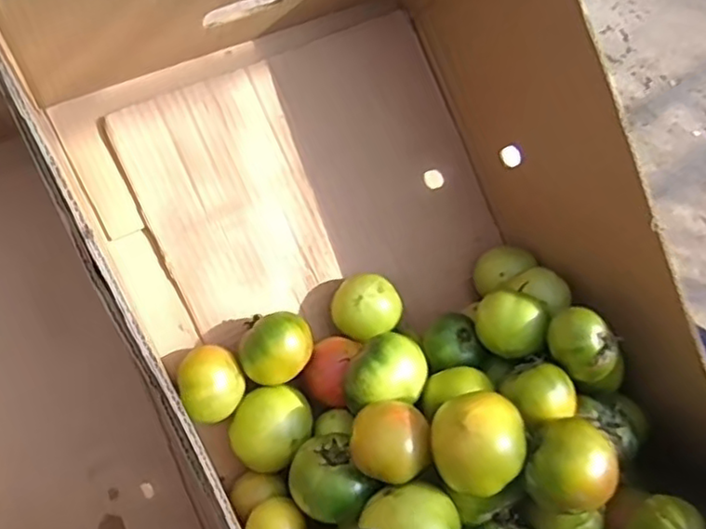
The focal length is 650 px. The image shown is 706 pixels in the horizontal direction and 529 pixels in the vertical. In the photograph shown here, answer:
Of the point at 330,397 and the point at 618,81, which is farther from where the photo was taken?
the point at 618,81

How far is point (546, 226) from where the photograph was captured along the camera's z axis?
22.35 inches

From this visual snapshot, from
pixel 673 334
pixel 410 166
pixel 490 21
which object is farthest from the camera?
pixel 410 166

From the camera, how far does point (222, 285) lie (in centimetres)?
54.2

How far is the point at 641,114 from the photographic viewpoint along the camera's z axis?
954 millimetres

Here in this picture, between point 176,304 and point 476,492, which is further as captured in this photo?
point 176,304

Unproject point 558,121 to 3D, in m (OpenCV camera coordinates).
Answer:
(0.156, -0.109, 0.495)

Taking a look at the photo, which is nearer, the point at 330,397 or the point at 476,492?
the point at 476,492

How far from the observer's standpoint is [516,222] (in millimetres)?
608

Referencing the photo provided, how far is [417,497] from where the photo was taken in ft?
1.408

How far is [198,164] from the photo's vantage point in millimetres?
540

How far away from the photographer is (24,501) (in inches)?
20.07

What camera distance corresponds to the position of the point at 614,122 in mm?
440

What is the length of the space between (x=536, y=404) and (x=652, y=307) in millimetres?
112

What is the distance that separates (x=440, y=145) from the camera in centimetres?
61.7

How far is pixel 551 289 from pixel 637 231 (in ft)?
0.327

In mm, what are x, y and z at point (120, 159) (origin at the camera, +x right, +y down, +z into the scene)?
(-187, -85, 518)

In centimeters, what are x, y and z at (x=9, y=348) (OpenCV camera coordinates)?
(-27.6, 6.7, 51.9)

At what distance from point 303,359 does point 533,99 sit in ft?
0.893

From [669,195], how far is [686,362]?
0.487 metres

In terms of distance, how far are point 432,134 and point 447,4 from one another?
116mm

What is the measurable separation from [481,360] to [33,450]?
1.194 ft

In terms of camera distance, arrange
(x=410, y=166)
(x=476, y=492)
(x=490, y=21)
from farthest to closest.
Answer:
(x=410, y=166) > (x=490, y=21) > (x=476, y=492)
